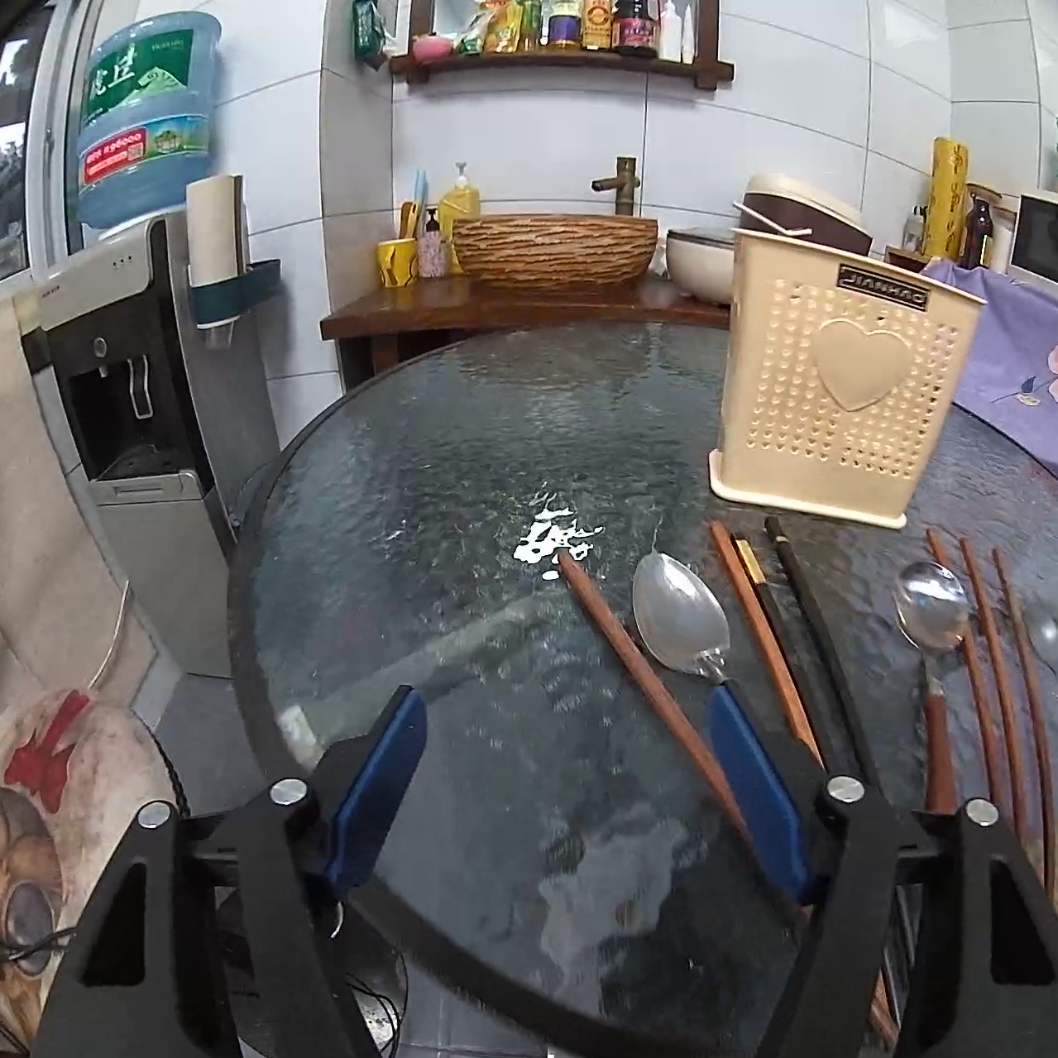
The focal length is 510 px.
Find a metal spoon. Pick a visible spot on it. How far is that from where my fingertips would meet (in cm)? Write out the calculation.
Where the fingertips would meet: at (569, 689), depth ≈ 13.1 cm
Metal spoon: at (678, 612), depth ≈ 20.3 cm
Forward = object depth − fingertip depth = 20.3 − 13.1 = 7.2 cm
Right of the fingertips ≈ 4.4 cm
Down from the fingertips ≈ -1.2 cm
Distance = √(forward² + right² + down²) = √(7.2² + 4.4² + (-1.2)²) = 8.5 cm
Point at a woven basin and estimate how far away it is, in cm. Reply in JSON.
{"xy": [553, 246], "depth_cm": 70.6}
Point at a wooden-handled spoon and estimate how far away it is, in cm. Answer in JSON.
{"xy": [931, 616], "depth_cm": 19.6}
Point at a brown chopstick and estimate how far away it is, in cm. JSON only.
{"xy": [620, 645], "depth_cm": 20.0}
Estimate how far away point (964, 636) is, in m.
0.202
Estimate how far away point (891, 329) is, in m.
0.206
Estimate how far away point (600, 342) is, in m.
0.569
